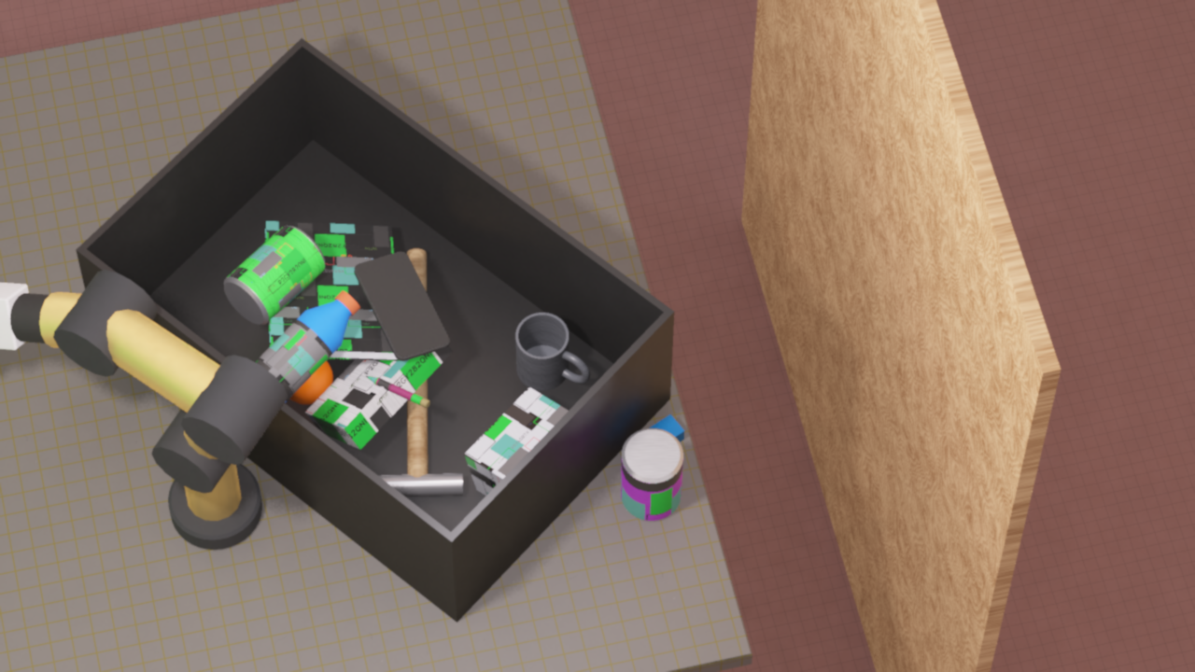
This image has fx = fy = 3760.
* **the mug at (545,353) z-depth:** 4.69 metres
* **the surface at (1030,100)/the can at (652,474) farther from lens:** the surface at (1030,100)
* **the pen at (400,391) depth estimate:** 4.54 metres
* **sensor-to-surface at (416,176) distance:** 4.69 metres
* **d(the mug at (545,353), the surface at (843,126)):** 0.49 metres
* **camera-to-surface at (137,432) distance:** 4.64 metres
* **depth to the surface at (94,326):** 4.38 metres
* **the surface at (746,0) vs the surface at (495,539) nearer:** the surface at (495,539)
